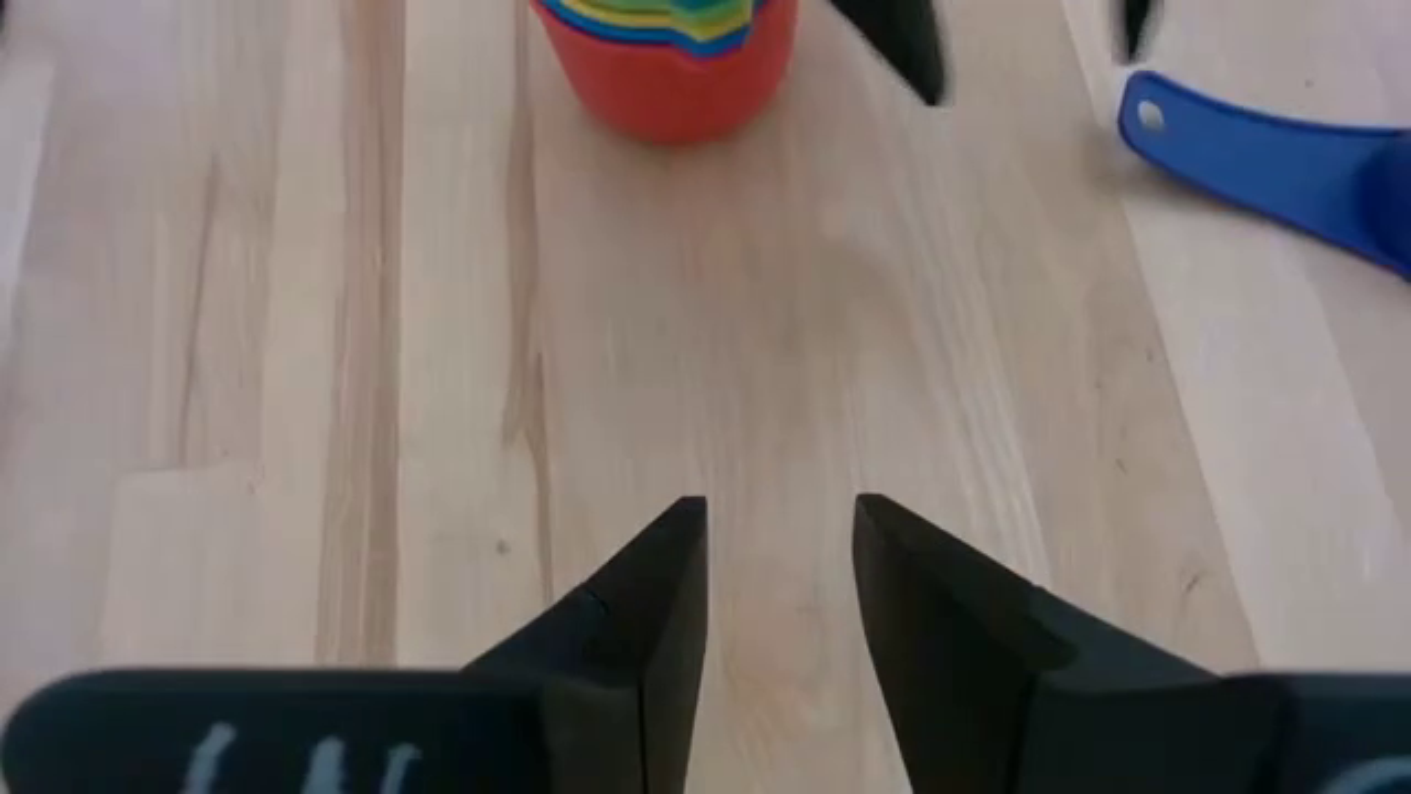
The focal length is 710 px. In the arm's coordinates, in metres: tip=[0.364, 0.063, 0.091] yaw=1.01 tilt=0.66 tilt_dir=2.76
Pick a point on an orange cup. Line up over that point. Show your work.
Orange cup: at (673, 98)
Going straight down, the gripper lands at: (793, 562)
Offset right in the image: about -0.030 m
Offset up in the image: about 0.130 m
Image right, in the arm's axes = (cos(yaw), sin(yaw)) = (cos(1.01), sin(1.01)) = (0.532, 0.847)
Image up, in the arm's axes = (-sin(yaw), cos(yaw)) = (-0.847, 0.532)
Move = offset right * image right + offset up * image up = -0.030 * (0.532, 0.847) + 0.130 * (-0.847, 0.532) = (-0.126, 0.044) m
Target = tip + move = (0.364, 0.063) + (-0.126, 0.044) = (0.238, 0.107) m
Length of the move = sqrt((-0.126)^2 + 0.044^2) = 0.133 m
Lined up before moving (within 0.02 m)? 0.133 >= 0.02, so no
